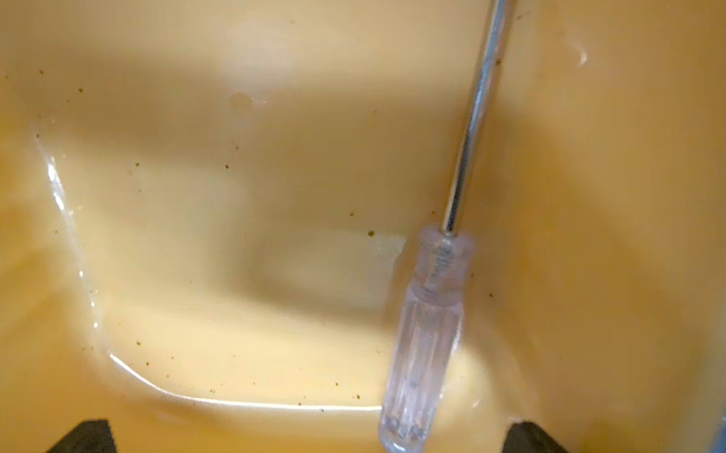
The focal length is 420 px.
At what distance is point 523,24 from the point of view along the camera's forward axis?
0.108m

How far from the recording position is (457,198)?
0.127 metres

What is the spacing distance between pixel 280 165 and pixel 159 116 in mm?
38

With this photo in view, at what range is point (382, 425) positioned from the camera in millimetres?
149

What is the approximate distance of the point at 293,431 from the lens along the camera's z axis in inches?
5.93

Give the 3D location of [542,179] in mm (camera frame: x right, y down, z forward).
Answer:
(43, -11, 113)

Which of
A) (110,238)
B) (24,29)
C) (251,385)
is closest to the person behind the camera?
(24,29)

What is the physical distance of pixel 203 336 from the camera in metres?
0.144

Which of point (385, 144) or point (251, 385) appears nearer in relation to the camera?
point (385, 144)

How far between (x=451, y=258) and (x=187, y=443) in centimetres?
10.7

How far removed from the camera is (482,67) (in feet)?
0.369

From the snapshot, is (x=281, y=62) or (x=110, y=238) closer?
(x=281, y=62)

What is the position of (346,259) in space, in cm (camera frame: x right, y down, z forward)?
(-0.6, 1.0, 13.4)

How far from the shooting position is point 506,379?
5.23 inches

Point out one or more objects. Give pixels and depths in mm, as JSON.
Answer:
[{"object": "screwdriver", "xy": [443, 256], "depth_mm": 133}]

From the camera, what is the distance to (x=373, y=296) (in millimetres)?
139

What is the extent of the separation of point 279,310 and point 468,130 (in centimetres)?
7.9

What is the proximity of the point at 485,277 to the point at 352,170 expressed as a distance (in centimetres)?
5.0
